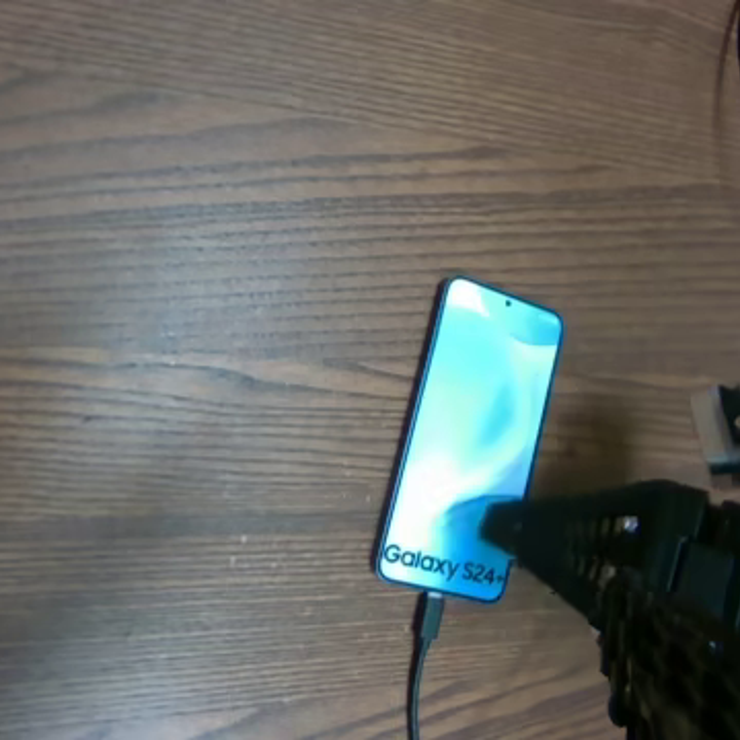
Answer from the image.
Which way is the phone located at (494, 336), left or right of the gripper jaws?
right
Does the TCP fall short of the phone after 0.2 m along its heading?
yes
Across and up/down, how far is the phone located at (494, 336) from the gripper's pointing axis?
0.104 m to the right, 0.064 m down
